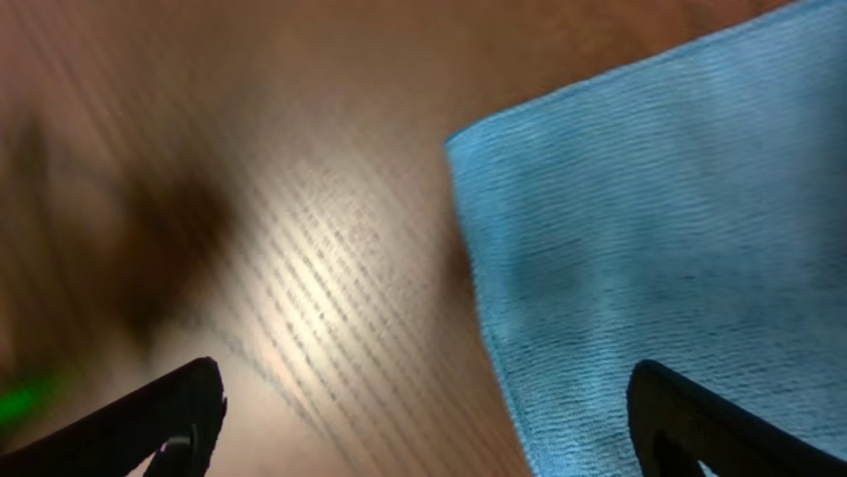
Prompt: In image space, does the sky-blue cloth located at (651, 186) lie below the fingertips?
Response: no

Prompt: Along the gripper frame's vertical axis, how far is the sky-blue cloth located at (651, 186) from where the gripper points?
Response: up: 2.9 centimetres

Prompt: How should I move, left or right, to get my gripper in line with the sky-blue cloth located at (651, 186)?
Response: right

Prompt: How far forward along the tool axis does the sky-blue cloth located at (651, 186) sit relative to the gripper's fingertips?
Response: 6.0 centimetres

